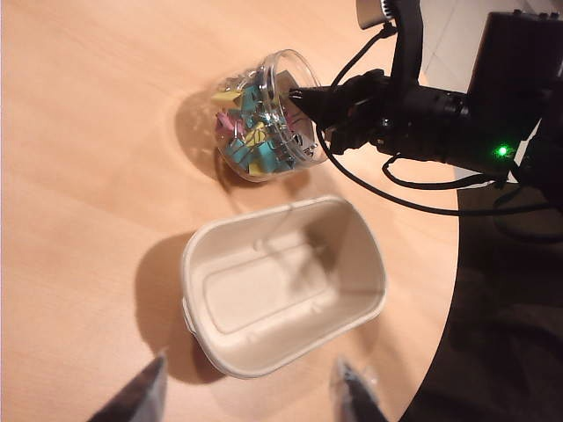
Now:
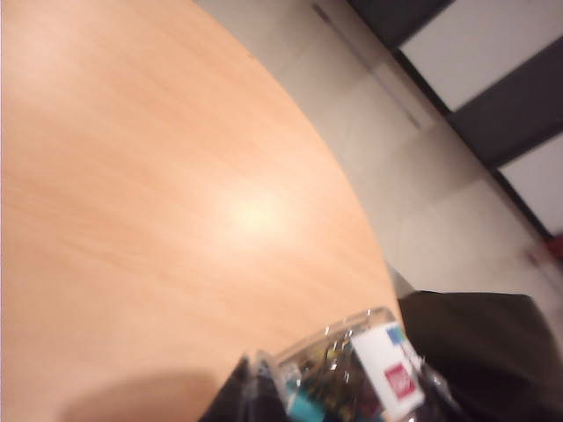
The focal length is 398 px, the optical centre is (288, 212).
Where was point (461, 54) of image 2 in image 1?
out of view
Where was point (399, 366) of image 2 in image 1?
moved
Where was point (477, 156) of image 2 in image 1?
out of view
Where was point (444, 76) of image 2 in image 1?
out of view
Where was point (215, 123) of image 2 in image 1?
out of view
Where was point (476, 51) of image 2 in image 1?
out of view
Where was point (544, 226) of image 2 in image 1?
out of view
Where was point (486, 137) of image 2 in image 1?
out of view
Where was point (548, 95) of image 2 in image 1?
out of view
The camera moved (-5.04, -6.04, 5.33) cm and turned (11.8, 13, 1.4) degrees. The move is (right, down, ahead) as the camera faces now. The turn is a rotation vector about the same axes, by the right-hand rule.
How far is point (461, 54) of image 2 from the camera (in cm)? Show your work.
Same point in image 1: out of view, so can't triangulate
Depth ≈ 367.6 cm
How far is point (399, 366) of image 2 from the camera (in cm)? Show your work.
Same point in image 1: it moved, so can't triangulate
Depth ≈ 18.9 cm
